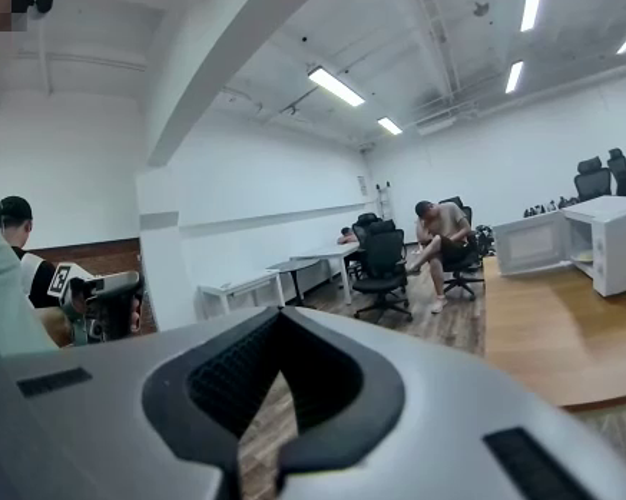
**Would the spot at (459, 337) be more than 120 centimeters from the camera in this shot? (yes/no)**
Yes.

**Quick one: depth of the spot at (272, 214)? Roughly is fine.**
Roughly 328 centimeters.

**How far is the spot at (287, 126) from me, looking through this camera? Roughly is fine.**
Roughly 363 centimeters.

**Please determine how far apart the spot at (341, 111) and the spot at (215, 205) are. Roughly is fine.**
Roughly 320 centimeters.

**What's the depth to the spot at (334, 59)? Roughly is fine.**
Roughly 235 centimeters.

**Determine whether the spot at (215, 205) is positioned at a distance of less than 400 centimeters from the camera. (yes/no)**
Yes.

